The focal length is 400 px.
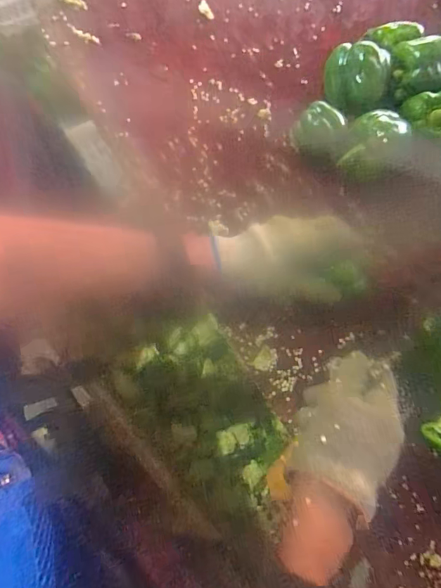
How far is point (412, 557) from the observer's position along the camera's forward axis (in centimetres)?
42.8

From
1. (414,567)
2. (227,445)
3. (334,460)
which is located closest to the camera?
(334,460)

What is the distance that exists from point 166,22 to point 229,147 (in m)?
0.181

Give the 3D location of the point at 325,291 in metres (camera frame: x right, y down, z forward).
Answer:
(0.113, -0.003, 0.424)

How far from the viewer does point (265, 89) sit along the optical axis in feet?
1.620

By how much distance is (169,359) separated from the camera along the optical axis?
605 millimetres

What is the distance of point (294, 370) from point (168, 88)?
14.66 inches

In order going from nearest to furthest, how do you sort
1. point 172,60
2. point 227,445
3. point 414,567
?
point 414,567, point 172,60, point 227,445

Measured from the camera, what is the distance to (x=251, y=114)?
0.489m

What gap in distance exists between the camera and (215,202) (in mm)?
471

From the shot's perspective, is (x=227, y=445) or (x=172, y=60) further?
(x=227, y=445)

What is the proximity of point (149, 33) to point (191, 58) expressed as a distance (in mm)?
62

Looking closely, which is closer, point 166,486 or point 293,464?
point 293,464

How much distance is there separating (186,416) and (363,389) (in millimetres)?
330

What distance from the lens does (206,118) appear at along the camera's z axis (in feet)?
1.593

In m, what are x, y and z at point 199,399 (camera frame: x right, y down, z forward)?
(-0.032, 0.163, 0.613)

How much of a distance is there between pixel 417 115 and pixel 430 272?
0.179 metres

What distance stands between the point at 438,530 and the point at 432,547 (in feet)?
0.062

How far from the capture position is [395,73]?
1.491 feet

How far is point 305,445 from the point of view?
0.294 m

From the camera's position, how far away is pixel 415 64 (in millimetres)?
447

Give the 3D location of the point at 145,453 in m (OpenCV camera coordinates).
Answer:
(-0.093, 0.199, 0.494)

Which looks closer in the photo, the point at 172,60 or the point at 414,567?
the point at 414,567
